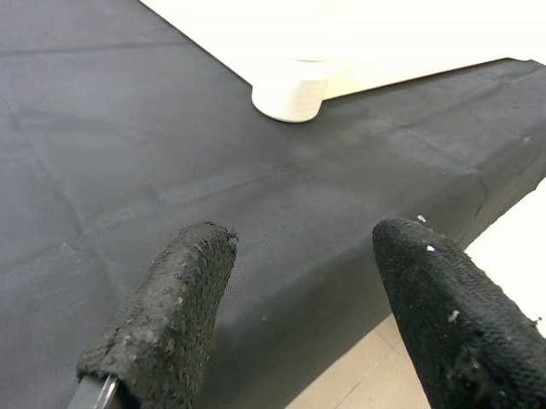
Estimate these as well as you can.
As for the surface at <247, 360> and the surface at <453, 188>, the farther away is the surface at <453, 188>.
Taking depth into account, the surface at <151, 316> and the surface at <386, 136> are 27.1 cm apart.
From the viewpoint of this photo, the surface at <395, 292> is 8.8 cm away.
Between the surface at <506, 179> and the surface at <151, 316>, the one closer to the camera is the surface at <151, 316>.
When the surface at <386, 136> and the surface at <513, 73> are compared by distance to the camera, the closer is the surface at <386, 136>.
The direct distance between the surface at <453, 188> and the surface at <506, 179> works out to 10.4 cm.
